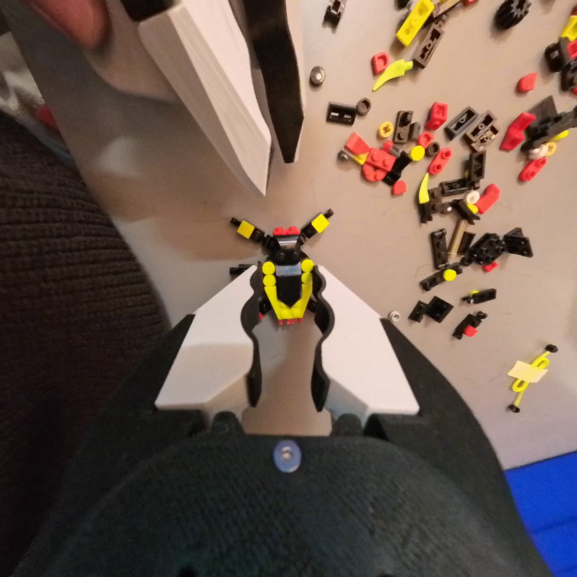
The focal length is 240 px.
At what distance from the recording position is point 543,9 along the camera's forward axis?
0.13 m

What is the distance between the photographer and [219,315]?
93mm

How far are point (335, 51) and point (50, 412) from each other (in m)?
0.23

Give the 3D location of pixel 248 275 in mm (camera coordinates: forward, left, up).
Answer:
(118, 20, 6)

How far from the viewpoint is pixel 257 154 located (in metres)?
0.09

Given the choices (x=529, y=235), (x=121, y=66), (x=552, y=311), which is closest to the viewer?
(x=121, y=66)

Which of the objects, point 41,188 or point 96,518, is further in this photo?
point 41,188

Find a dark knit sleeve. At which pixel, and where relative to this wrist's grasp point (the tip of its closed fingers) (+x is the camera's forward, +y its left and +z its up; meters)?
[62, 249], offset (-0.038, 0.107, 0.004)

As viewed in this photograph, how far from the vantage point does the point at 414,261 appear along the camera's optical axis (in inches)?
6.88

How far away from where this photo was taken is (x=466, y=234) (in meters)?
0.17

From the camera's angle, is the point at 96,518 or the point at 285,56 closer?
the point at 96,518

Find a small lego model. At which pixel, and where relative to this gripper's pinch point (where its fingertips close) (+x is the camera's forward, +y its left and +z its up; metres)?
[287, 293], offset (0.000, 0.001, -0.018)

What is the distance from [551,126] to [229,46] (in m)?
0.18

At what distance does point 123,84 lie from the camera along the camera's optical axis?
0.08 metres

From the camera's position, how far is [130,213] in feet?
0.50

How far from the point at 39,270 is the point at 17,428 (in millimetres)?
69

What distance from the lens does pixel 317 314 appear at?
112mm

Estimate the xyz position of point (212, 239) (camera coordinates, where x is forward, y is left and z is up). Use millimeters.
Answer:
(160, 50, 33)

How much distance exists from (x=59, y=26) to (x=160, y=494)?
12.1 centimetres
